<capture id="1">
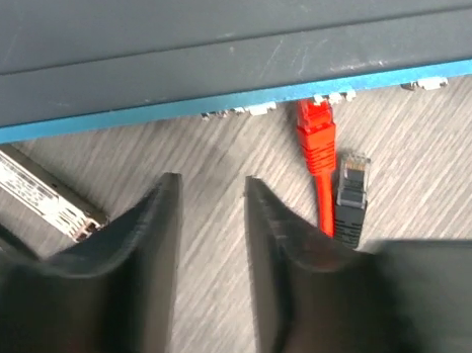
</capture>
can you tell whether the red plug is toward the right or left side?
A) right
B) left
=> A
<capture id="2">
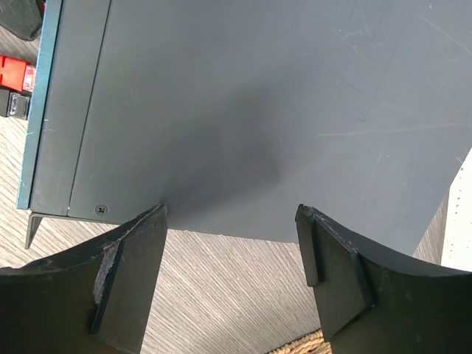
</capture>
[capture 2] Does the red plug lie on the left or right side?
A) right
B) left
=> B
